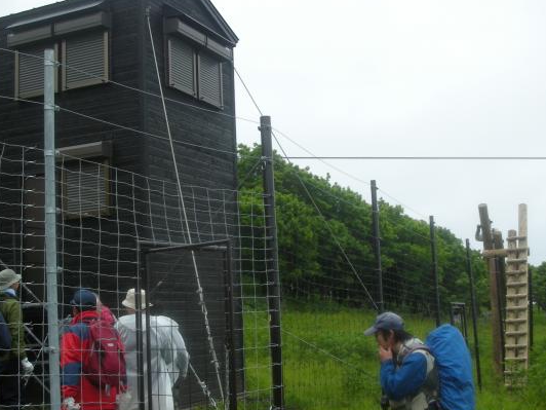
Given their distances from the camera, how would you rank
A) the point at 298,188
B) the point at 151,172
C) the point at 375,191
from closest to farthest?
the point at 375,191, the point at 151,172, the point at 298,188

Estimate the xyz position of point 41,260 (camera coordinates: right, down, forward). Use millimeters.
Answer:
(-4364, 1044, 13260)

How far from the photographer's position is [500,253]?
14.4m

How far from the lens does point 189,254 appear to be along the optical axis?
1194 centimetres

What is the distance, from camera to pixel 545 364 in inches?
457

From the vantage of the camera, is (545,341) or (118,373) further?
(545,341)

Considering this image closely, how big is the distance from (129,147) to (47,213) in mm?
8659

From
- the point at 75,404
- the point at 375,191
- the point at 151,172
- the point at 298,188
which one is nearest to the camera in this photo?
the point at 75,404

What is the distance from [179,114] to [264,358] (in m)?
5.07

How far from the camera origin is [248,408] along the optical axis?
32.6 feet

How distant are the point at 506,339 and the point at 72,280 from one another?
8500 millimetres

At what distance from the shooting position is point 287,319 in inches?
365

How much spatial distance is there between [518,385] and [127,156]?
26.8 ft

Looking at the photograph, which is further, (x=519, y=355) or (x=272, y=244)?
(x=519, y=355)

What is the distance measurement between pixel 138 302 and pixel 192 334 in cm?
652

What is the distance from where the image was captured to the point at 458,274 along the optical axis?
3883cm

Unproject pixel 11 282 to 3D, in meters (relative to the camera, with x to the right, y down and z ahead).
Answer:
(-2.85, 0.84, 7.67)

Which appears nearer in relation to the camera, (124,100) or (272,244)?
(272,244)

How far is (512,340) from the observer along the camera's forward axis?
46.1 feet

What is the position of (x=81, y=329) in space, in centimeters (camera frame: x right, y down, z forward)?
(-168, 109, 616)

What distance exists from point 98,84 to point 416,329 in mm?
7569

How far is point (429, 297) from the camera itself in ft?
49.9

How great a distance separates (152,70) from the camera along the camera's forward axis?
1374 cm
